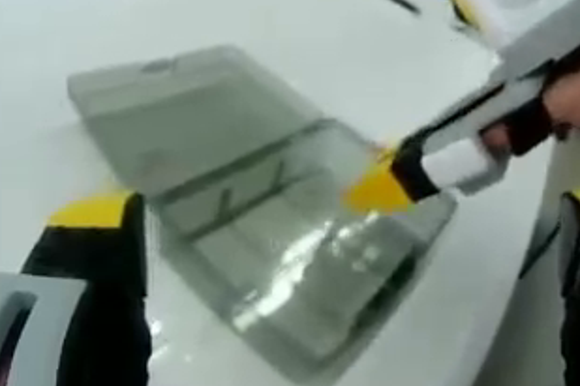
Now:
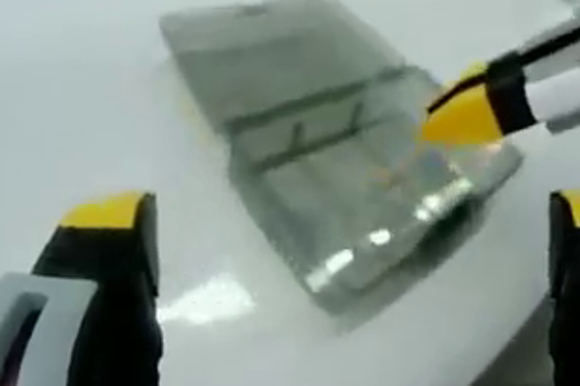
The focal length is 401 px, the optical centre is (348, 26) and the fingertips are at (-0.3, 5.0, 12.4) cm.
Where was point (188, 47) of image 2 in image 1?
[98, 110]
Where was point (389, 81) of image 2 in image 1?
[308, 135]
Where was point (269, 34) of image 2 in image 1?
[179, 90]
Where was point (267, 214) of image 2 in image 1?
[207, 286]
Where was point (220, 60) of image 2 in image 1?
[133, 122]
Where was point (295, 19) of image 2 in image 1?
[203, 74]
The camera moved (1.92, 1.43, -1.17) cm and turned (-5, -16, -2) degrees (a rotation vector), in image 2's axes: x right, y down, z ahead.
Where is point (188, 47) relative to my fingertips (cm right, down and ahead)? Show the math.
In image 1: (98, 110)
Lens distortion: too large to triangulate
Depth by eye ≈ 28.7 cm
Right of the camera ≈ -12.2 cm
Down from the camera ≈ 1.7 cm
From the fingertips = (right, down, depth) − fingertips = (-12.2, 1.7, 28.7) − (-0.3, 5.0, 12.4) = (-11.9, -3.3, 16.3) cm
Between the fingers? no
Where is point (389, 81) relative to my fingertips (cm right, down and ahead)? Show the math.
In image 1: (308, 135)
Lens distortion: small
Corrected for the turn = (308, 135) rotated by (5, 16, 2) degrees = (417, 99)
Disparity in x = 417 − 389 = 28 px
Pixels from centre = 417 − 348 = 69 px
Depth = (focal length × move right − pixels from centre × move ahead) / disparity = (401 × 1.92 − 69 × (-1.17)) / 28 = (769.92 − (-80.73)) / 28 = 850.65 / 28 = 30.4 cm
Right of the camera = (x − centre x) × depth / focal length = (389 − 348) × 30.4 / 401 = 3.1 cm
Down from the camera = (y − centre y) × depth / focal length = (81 − 26) × 30.4 / 401 = 4.2 cm
From the fingertips = (right, down, depth) − fingertips = (3.1, 4.2, 30.4) − (-0.3, 5.0, 12.4) = (3.4, -0.8, 18.0) cm
Between the fingers? no
